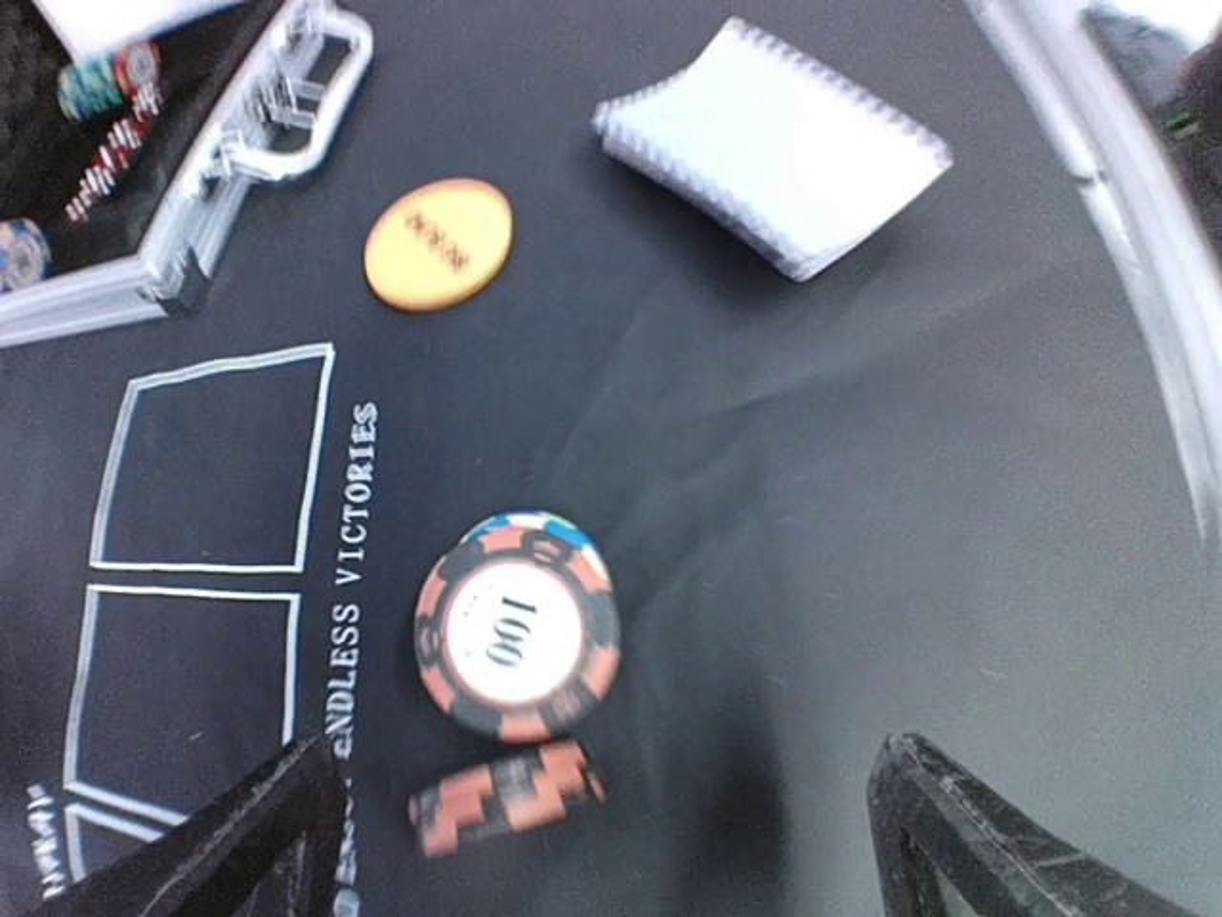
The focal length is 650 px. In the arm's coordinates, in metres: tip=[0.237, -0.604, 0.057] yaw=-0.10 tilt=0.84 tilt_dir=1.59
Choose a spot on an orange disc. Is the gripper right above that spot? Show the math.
Orange disc: at (434, 249)
Where the gripper would land: (635, 756)
Error right in the picture ≈ -0.059 m
Error up in the picture ≈ 0.143 m
Picture right, in the arm's axes = (cos(yaw), sin(yaw)) = (cos(-0.10), sin(-0.10)) = (0.995, -0.100)
Picture up, in the arm's axes = (-sin(yaw), cos(yaw)) = (0.100, 0.995)
Move = error right × picture right + error up × picture up = -0.059 × (0.995, -0.100) + 0.143 × (0.100, 0.995) = (-0.044, 0.148) m
New position = tip + move = (0.237, -0.604) + (-0.044, 0.148) = (0.193, -0.456) m
Distance to move = √((-0.044)² + 0.148²) = 0.154 m
Lined up (within 0.02 m)? 0.154 ≥ 0.02, so no
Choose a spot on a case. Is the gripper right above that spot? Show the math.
Case: at (138, 262)
Where the gripper would land: (635, 756)
Error right in the picture ≈ -0.165 m
Error up in the picture ≈ 0.141 m
Picture right, in the arm's axes = (cos(yaw), sin(yaw)) = (cos(-0.10), sin(-0.10)) = (0.995, -0.100)
Picture up, in the arm's axes = (-sin(yaw), cos(yaw)) = (0.100, 0.995)
Move = error right × picture right + error up × picture up = -0.165 × (0.995, -0.100) + 0.141 × (0.100, 0.995) = (-0.150, 0.157) m
New position = tip + move = (0.237, -0.604) + (-0.150, 0.157) = (0.087, -0.447) m
Distance to move = √((-0.150)² + 0.157²) = 0.217 m
Lined up (within 0.02 m)? 0.217 ≥ 0.02, so no
